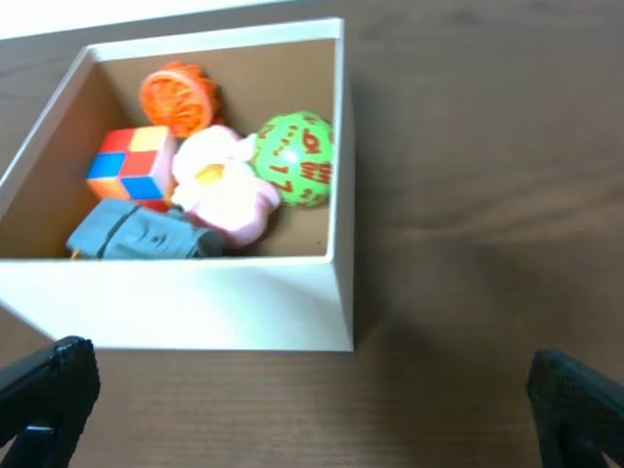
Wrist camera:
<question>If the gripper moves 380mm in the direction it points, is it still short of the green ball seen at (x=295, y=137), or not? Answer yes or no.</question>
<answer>no</answer>
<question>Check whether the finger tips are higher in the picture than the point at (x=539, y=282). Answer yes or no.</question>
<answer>no</answer>
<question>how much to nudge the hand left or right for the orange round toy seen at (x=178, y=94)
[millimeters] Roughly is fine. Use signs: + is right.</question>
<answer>-91</answer>
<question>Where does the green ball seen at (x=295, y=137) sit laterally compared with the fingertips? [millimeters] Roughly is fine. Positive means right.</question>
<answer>-10</answer>
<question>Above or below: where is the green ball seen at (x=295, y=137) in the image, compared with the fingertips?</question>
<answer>above</answer>
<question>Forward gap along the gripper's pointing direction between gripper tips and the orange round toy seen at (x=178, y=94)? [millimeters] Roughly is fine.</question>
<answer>249</answer>
